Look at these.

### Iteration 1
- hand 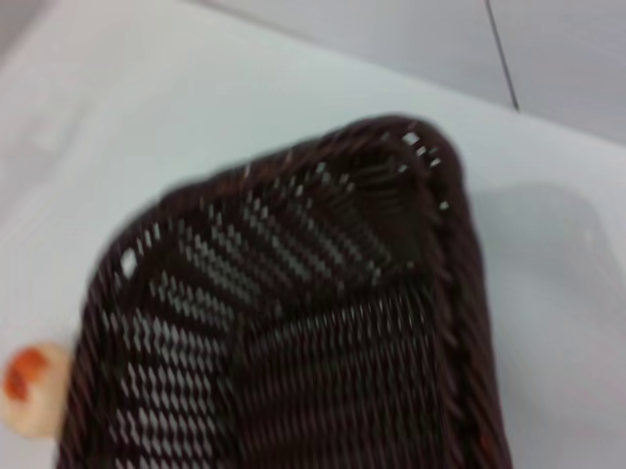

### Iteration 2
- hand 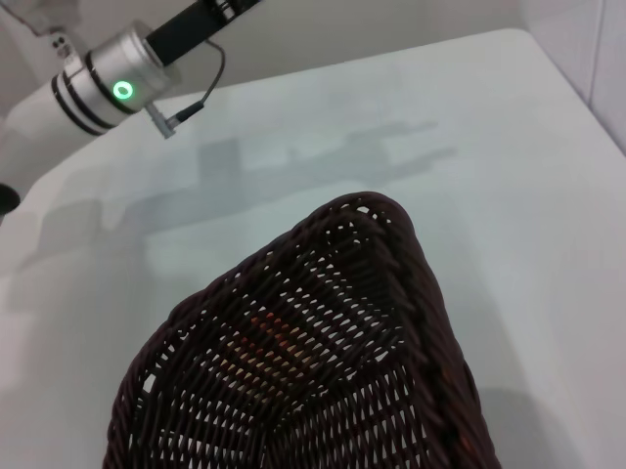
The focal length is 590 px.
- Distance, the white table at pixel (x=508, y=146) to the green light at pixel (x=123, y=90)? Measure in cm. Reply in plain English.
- Just about 36 centimeters.
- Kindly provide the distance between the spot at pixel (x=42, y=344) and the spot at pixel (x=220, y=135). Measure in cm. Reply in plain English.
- Around 30 centimeters.
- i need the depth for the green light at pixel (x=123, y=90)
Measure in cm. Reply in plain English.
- Roughly 47 centimeters.
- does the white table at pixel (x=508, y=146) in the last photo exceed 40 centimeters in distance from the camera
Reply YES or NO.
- YES.
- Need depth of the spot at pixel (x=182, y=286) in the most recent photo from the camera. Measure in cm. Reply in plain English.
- Close to 54 centimeters.
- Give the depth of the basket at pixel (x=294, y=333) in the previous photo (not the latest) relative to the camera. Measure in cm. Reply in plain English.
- I'd say 42 centimeters.
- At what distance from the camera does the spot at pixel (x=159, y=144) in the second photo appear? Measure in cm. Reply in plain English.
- Approximately 71 centimeters.
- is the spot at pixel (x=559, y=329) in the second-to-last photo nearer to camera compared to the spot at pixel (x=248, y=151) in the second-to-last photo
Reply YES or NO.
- YES.
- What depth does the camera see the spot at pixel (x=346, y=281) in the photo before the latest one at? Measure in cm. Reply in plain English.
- Around 42 centimeters.
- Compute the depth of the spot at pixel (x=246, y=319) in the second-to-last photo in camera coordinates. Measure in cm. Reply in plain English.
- Approximately 43 centimeters.
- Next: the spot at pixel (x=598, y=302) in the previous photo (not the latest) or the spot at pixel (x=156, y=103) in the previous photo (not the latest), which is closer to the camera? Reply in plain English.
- The spot at pixel (x=598, y=302) in the previous photo (not the latest) is closer to the camera.
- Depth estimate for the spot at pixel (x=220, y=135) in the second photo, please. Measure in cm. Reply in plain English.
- About 70 centimeters from the camera.
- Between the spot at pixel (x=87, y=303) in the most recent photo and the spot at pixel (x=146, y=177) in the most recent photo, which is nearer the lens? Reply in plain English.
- The spot at pixel (x=87, y=303) in the most recent photo, I think.
